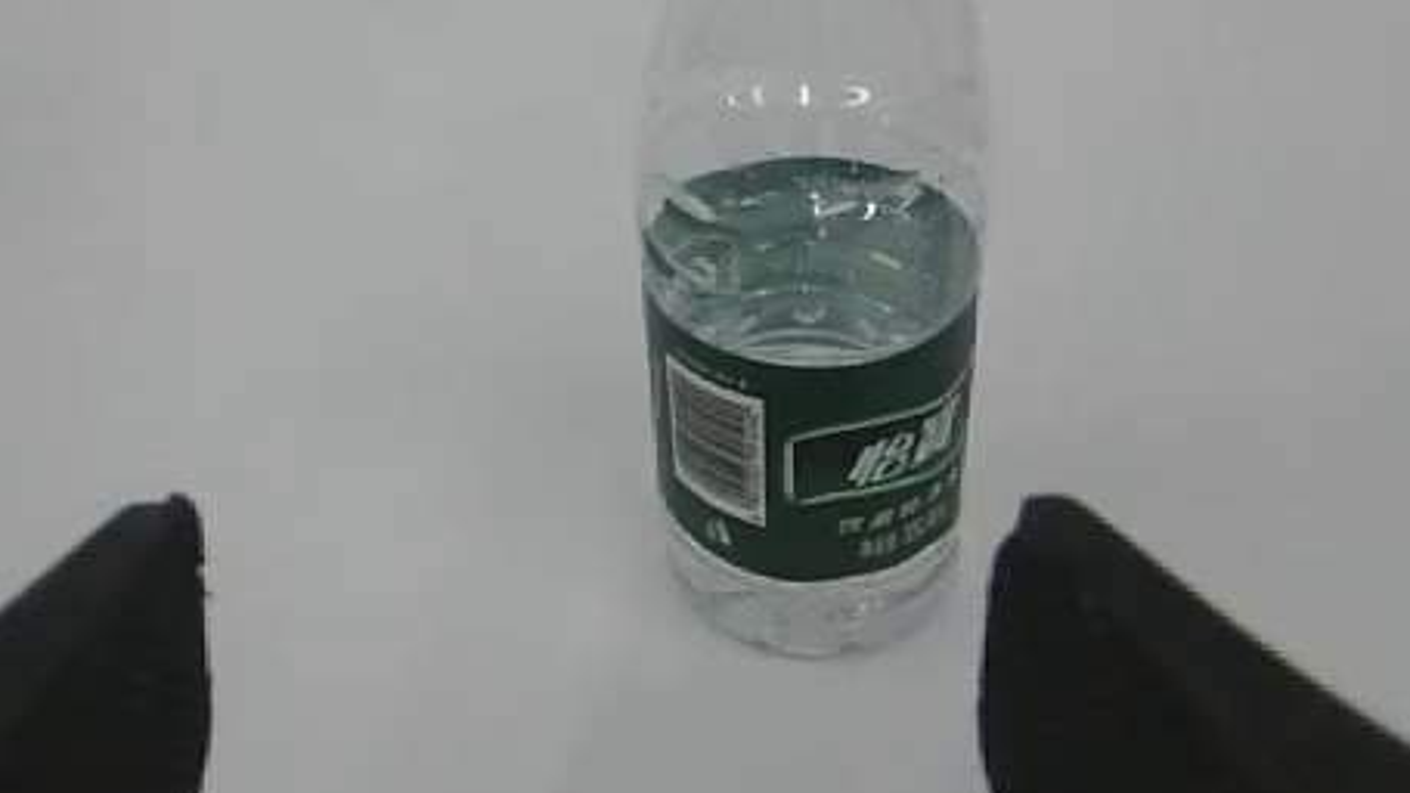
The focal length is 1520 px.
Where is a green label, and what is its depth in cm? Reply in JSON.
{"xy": [801, 472], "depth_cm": 25.7}
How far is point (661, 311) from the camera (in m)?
0.258
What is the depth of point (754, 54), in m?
0.230
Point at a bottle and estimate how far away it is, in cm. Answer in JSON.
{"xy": [810, 209], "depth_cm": 23.7}
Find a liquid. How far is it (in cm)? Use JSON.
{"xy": [782, 261], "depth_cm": 24.0}
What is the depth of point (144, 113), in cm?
46.8
